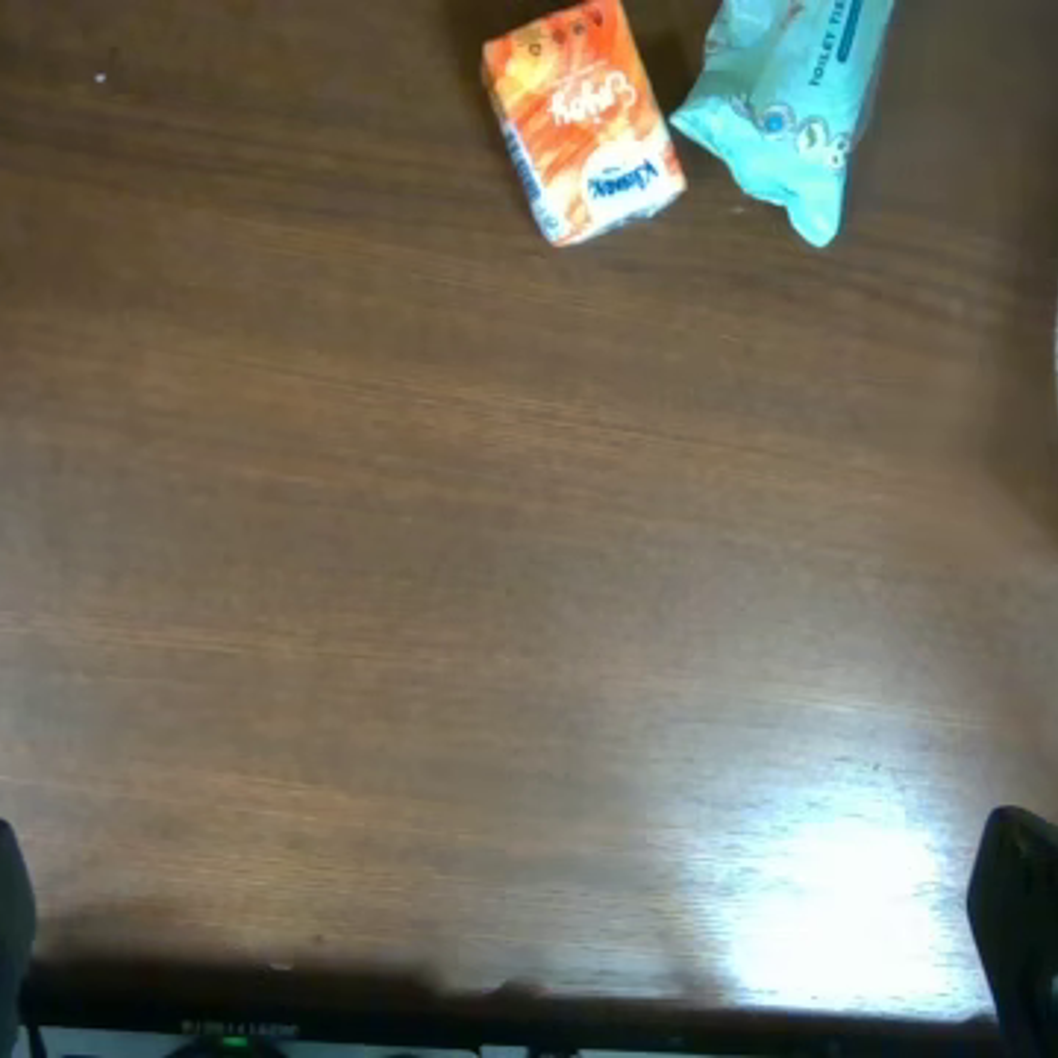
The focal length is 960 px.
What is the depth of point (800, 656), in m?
0.413
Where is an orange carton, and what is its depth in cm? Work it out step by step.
Pixel: (568, 83)
Edges: (509, 149), (652, 95)
Size in the image = √((652 - 509)² + (149 - 95)²) = 153 px
Physical size ≈ 5.5 cm
Depth = focal length × physical size / size in the image = 960 × 5.5 / 153 = 34.5 cm
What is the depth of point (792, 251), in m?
0.390
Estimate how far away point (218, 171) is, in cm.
35.3
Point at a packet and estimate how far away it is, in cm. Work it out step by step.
Pixel: (777, 107)
Edges: (697, 84), (862, 125)
Size in the image = √((862 - 697)² + (125 - 84)²) = 170 px
Physical size ≈ 6.2 cm
Depth = focal length × physical size / size in the image = 960 × 6.2 / 170 = 35.0 cm
